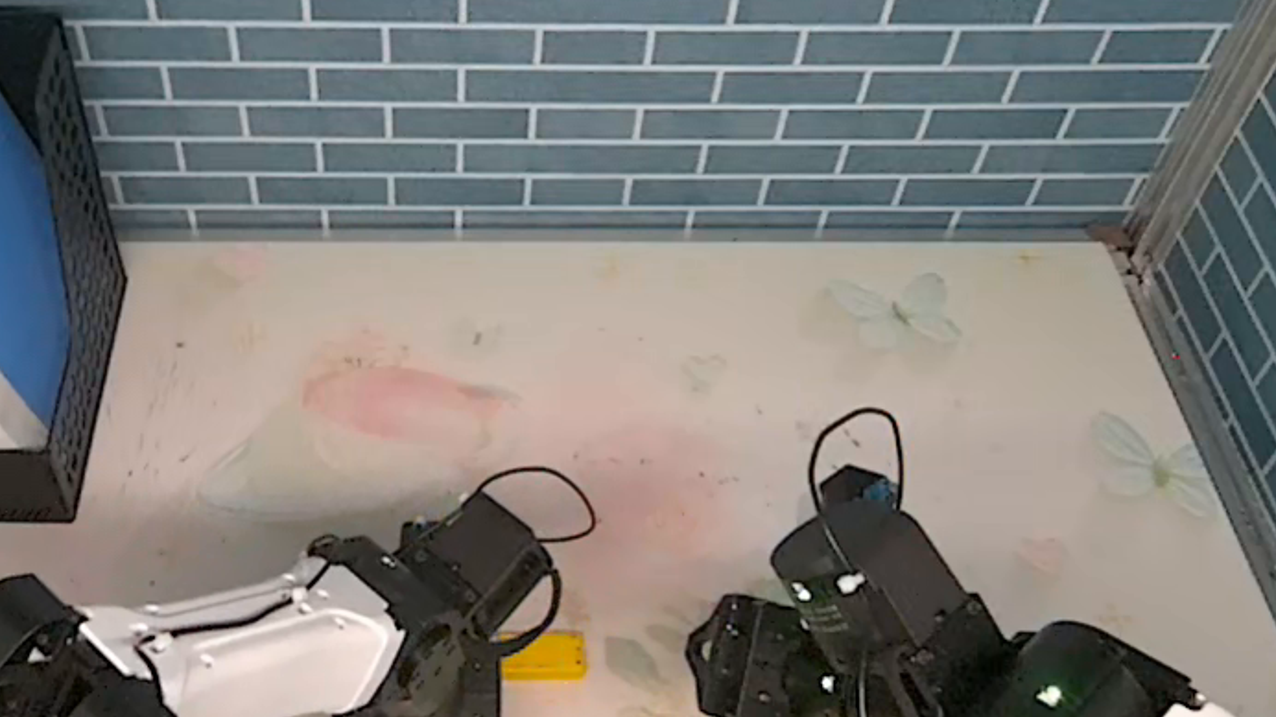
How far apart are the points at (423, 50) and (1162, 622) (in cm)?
71.8
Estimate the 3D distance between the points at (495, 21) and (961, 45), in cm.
38.4
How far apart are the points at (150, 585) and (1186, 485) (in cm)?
81.4
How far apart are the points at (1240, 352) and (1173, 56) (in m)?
0.259
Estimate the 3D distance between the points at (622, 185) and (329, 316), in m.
0.295
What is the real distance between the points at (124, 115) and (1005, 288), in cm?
80.1
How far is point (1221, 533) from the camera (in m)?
1.055
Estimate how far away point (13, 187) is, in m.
1.052
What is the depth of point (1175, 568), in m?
1.035
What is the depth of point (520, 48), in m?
1.117
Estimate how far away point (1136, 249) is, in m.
1.275
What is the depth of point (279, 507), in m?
1.064
